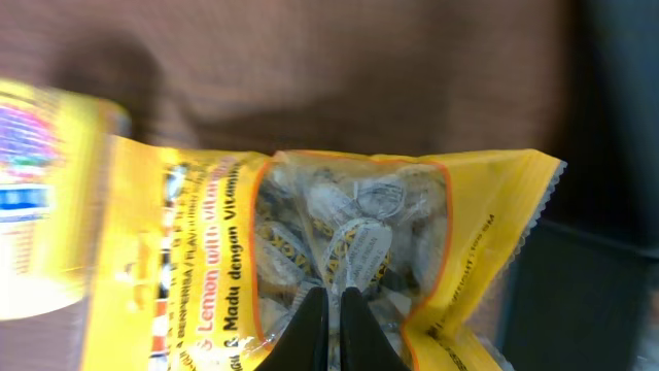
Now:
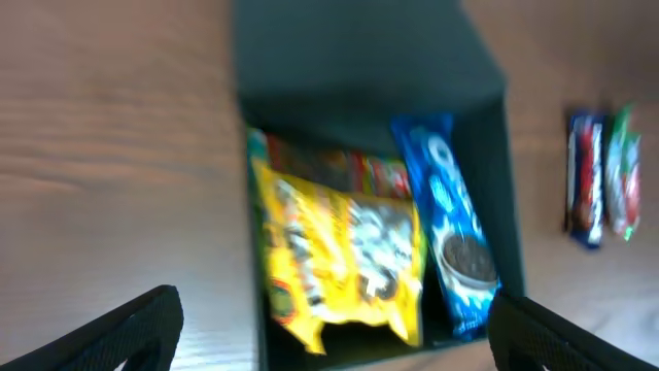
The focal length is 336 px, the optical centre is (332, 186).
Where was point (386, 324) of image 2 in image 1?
out of view
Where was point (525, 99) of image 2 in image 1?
out of view
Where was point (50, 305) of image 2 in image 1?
out of view
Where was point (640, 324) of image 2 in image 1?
out of view
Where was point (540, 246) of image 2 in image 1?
out of view
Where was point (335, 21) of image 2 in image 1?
out of view
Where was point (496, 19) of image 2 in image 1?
out of view
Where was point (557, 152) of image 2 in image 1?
out of view
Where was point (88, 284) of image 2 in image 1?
out of view
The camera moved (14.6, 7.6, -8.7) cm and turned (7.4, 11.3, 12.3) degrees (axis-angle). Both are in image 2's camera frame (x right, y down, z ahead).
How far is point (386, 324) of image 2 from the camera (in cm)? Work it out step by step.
Match in image 1: out of view, so can't triangulate
Depth ≈ 25.5 cm
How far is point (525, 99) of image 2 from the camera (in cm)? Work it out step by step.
Match in image 1: out of view, so can't triangulate
Depth ≈ 34.9 cm
